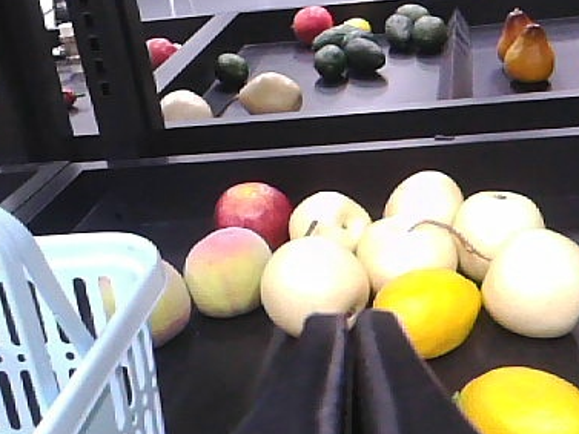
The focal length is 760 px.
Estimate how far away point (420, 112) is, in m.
0.887
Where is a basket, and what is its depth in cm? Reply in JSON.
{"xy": [16, 370], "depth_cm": 49.8}
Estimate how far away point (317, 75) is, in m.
1.313
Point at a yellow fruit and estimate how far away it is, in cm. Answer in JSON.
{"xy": [435, 302], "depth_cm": 54.8}
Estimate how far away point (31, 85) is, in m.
0.872
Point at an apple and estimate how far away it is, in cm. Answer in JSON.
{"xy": [254, 206], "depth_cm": 70.9}
